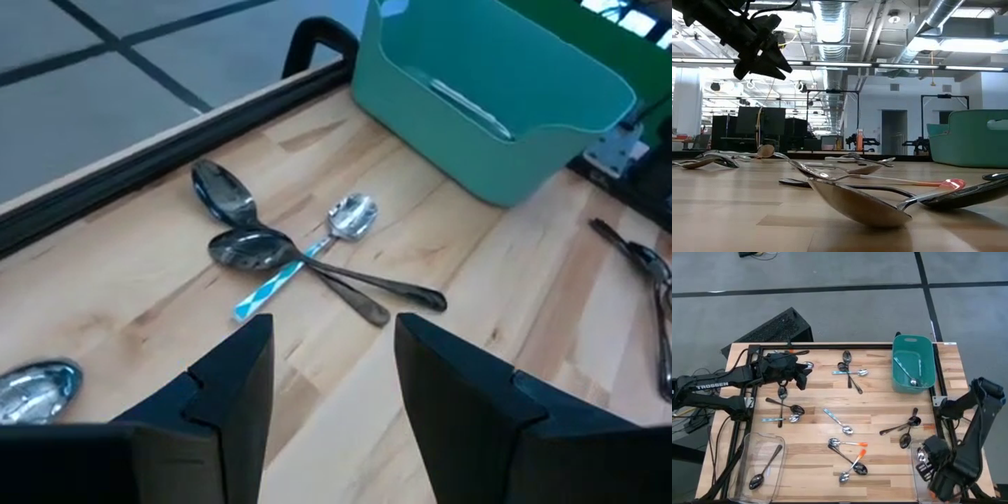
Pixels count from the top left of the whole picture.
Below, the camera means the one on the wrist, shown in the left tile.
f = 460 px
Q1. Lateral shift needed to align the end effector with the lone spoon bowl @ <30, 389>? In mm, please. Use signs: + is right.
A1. -165

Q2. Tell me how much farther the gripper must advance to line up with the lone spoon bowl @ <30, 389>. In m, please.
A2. 0.124

